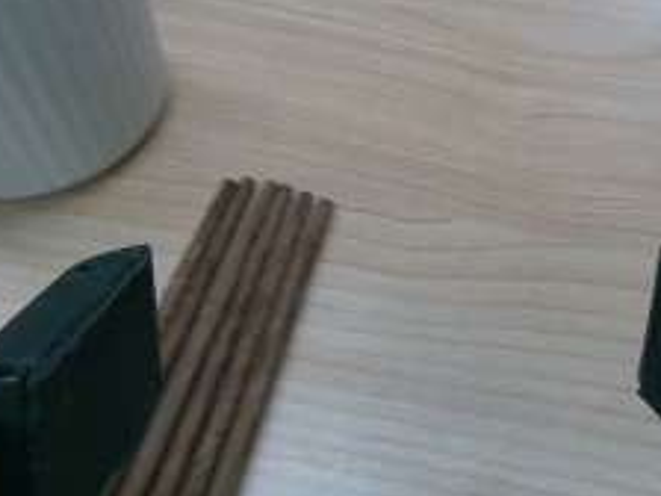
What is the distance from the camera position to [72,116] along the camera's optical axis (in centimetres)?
17.0

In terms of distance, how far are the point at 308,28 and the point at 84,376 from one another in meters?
0.188

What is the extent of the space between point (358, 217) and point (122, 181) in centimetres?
7.2

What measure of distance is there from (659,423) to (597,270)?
4.4 centimetres

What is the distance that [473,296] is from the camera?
0.173 meters

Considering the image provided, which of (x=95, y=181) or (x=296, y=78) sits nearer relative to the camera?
(x=95, y=181)

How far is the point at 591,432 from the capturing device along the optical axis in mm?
152

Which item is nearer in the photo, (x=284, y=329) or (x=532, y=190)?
(x=284, y=329)

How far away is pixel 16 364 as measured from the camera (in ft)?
0.215

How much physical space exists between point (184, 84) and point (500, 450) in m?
0.153

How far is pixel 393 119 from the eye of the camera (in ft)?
0.685

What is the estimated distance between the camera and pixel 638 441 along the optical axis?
0.151 meters

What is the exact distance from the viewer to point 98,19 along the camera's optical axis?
159mm

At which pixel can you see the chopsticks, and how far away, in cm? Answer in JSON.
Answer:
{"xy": [228, 361], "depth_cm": 15.9}

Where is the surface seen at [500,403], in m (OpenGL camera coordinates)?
(0.041, -0.038, -0.156)

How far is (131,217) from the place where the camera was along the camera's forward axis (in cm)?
18.8

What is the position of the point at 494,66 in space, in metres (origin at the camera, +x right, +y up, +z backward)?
(0.058, 0.064, -0.223)

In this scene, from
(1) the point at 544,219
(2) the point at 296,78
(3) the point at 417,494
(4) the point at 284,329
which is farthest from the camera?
(2) the point at 296,78
